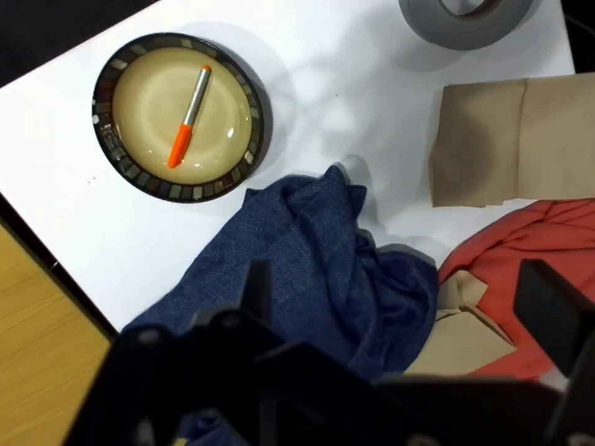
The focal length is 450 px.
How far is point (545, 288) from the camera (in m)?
0.14
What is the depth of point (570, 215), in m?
0.65
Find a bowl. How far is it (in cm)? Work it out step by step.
Position in the image: (145, 106)
Edges: (118, 171), (239, 64)
Apparent size = √((239 - 118)² + (171 - 64)²) = 162 px
Real size ≈ 20.1 cm
Depth = focal length × real size / apparent size = 450 × 20.1 / 162 = 55.8 cm
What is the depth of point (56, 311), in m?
0.70
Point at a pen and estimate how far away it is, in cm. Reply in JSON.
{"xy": [189, 118], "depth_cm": 57.6}
